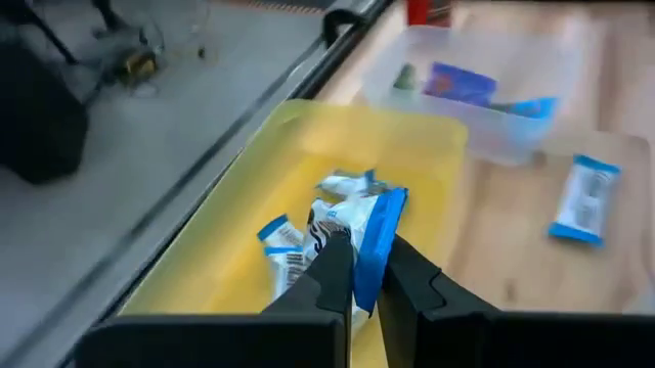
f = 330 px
How far apart, point to point, are the blue-and-silver mini bar at pixel (370, 230) and the spot at pixel (352, 33)? A rough figure will do.

roughly 49 centimetres

Which has the lower depth value, the blue-and-silver mini bar at pixel (370, 230) or the spot at pixel (23, 20)?

the blue-and-silver mini bar at pixel (370, 230)

Compute the depth of the spot at pixel (103, 87) in camera coordinates. A rough figure will do.

roughly 250 centimetres

Compared with the spot at pixel (622, 322), is the spot at pixel (512, 70) closer to the camera? (yes/no)

no

Which is the far one, the spot at pixel (352, 33) or the spot at pixel (355, 170)?

the spot at pixel (352, 33)

What's the camera's distance to the spot at pixel (528, 248)? A rough figure will do.

roughly 27 centimetres

What is the true 3D distance from the spot at pixel (528, 248) to the spot at pixel (23, 20)? A rough figure will do.

roughly 325 centimetres

How far is it from the spot at pixel (355, 170) over to the spot at pixel (512, 70)? A rough figure will do.

roughly 21 centimetres

